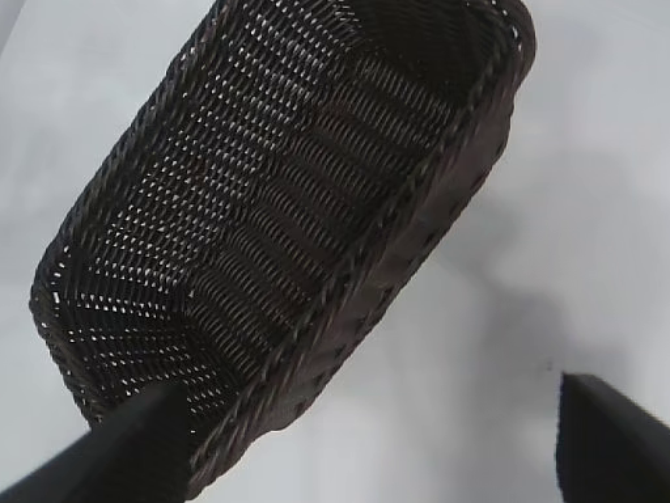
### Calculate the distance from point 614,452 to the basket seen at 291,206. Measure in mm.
About 347 mm.

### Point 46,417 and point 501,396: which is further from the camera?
Point 46,417.

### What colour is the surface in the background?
White or light grey

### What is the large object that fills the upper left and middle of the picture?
A woven basket

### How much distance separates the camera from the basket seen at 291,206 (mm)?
About 431 mm.

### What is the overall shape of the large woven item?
A long rectangle with rounded corners

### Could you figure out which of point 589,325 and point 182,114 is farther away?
Point 182,114.

